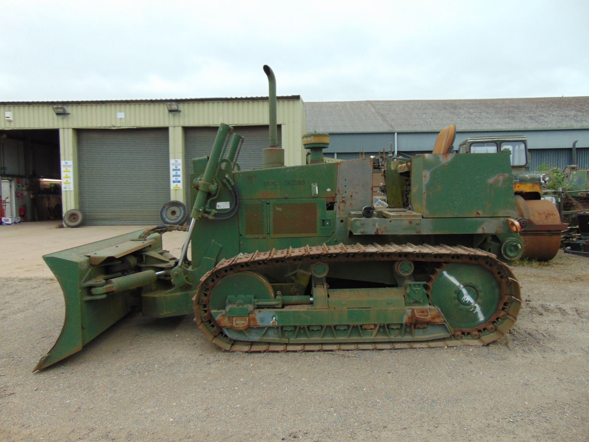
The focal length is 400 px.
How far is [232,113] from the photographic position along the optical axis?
52.7 ft

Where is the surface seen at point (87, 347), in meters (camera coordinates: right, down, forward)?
(-2.23, 1.37, 4.30)

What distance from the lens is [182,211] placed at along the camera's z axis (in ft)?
27.6

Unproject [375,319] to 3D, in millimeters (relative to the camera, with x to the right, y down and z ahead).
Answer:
(830, 1009, 4098)

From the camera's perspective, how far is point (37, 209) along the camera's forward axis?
75.0 feet

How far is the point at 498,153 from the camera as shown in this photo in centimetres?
428

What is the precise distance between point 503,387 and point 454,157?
227 centimetres

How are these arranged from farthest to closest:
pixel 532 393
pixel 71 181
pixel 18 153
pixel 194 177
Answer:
pixel 18 153 → pixel 71 181 → pixel 194 177 → pixel 532 393

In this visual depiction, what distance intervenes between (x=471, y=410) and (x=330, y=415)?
106 cm

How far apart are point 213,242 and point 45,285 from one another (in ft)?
14.5

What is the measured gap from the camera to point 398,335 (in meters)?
4.14

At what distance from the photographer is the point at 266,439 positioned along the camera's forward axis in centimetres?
271

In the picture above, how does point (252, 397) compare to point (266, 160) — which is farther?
point (266, 160)

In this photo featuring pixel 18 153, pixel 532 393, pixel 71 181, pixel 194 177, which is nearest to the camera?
pixel 532 393

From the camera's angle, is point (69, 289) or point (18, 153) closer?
point (69, 289)

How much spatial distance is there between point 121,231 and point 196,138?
481 centimetres

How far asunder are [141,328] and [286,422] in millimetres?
2693

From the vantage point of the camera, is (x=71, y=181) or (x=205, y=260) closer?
(x=205, y=260)

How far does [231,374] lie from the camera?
3.65 meters

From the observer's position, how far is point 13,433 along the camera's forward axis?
2.82 metres

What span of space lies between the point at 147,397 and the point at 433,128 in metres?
24.9

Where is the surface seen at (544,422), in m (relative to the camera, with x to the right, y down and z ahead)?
(1.77, 1.43, 2.83)

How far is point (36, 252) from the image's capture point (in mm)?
10758
